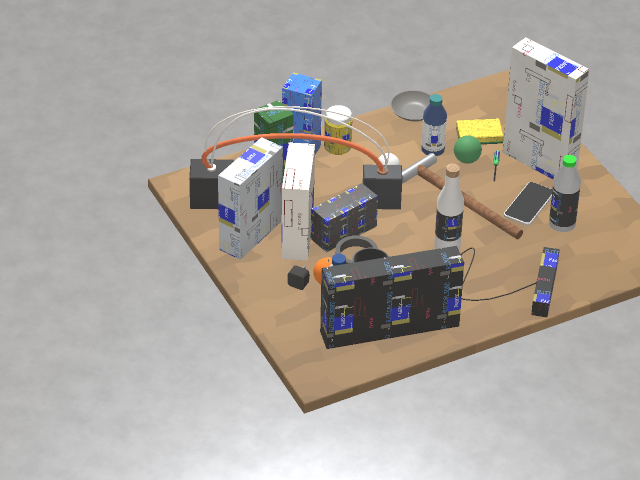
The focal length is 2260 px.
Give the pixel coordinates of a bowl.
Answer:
(410, 104)

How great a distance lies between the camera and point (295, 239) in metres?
5.061

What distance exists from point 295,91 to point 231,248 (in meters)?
0.416

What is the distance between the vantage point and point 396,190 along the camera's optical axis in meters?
5.199

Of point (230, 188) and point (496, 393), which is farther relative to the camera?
point (496, 393)

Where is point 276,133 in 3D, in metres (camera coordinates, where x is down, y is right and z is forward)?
(-0.242, -0.099, 5.134)

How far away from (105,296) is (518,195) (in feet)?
4.534

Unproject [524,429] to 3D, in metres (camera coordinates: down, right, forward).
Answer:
(0.486, 0.524, 5.788)

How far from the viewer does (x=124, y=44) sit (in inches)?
275.35

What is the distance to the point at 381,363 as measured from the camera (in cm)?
485.8

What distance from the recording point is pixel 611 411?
584.1cm

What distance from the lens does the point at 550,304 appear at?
16.424ft

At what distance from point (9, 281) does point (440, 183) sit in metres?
1.465

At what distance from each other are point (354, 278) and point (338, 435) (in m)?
1.070

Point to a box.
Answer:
[544,107]

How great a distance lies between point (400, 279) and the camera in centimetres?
480.6

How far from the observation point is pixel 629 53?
7.001 metres

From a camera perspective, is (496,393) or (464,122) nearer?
(464,122)

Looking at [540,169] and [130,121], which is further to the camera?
[130,121]
